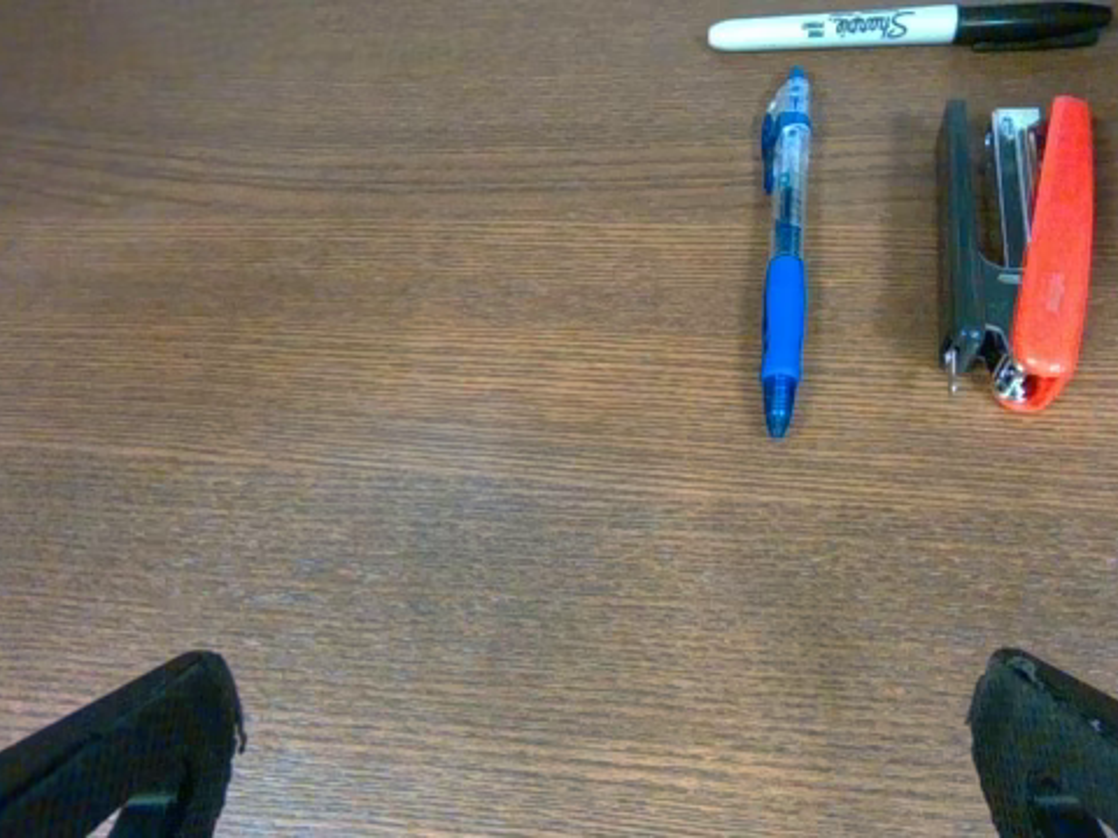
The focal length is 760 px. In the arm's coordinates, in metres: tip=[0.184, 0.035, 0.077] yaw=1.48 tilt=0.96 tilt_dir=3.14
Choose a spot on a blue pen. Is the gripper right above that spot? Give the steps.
Blue pen: at (786, 124)
Going straight down, the gripper lands at: (658, 752)
Error right in the image ≈ 0.047 m
Error up in the image ≈ 0.192 m
Image right, in the arm's axes = (cos(yaw), sin(yaw)) = (cos(1.48), sin(1.48)) = (0.091, 0.996)
Image up, in the arm's axes = (-sin(yaw), cos(yaw)) = (-0.996, 0.091)
Move = error right × image right + error up × image up = 0.047 × (0.091, 0.996) + 0.192 × (-0.996, 0.091) = (-0.187, 0.064) m
New position = tip + move = (0.184, 0.035) + (-0.187, 0.064) = (-0.003, 0.099) m
Length of the move = √((-0.187)² + 0.064²) = 0.198 m
Lined up (within 0.02 m)? 0.198 ≥ 0.02, so no
